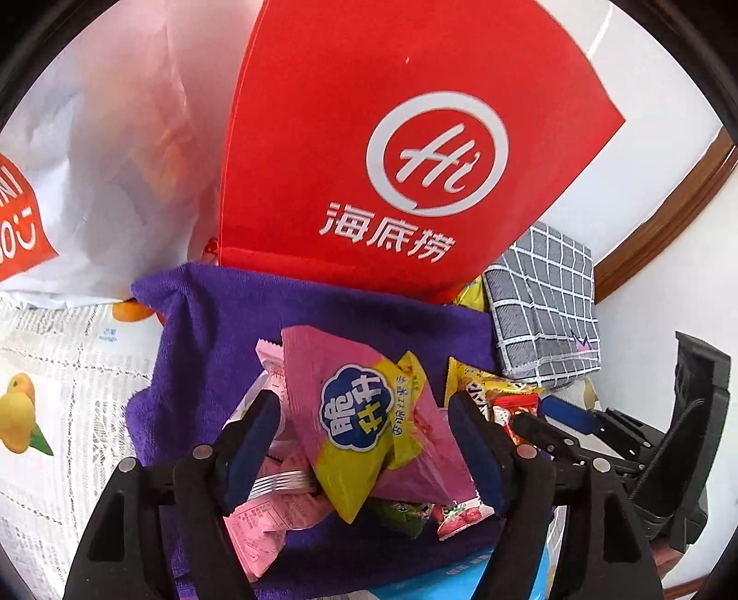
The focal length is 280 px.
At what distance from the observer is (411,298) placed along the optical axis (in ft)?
0.786

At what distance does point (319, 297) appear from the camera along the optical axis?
0.208 metres

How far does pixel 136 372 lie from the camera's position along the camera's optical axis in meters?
0.146

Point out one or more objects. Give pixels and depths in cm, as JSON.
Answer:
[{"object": "pink-and-yellow crinkly snack packet", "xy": [369, 429], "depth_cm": 11.2}]

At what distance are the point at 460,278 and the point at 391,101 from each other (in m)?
0.168

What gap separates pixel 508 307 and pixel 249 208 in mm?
244

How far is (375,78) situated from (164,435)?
0.674ft

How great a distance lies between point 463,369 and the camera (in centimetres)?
24.9

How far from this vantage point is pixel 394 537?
6.17 inches

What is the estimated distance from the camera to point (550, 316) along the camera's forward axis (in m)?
0.304

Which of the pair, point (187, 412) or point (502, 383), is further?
point (502, 383)

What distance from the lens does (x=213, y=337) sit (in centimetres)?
17.7

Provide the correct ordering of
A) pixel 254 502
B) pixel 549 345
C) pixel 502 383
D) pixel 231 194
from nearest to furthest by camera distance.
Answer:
pixel 254 502, pixel 231 194, pixel 502 383, pixel 549 345

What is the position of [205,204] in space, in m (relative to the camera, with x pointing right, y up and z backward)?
(-0.121, 0.088, -0.180)

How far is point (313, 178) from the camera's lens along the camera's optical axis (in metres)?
0.139

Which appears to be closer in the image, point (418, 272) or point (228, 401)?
point (228, 401)

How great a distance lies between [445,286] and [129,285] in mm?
257

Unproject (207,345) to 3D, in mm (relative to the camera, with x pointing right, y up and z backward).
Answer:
(-106, -18, -173)
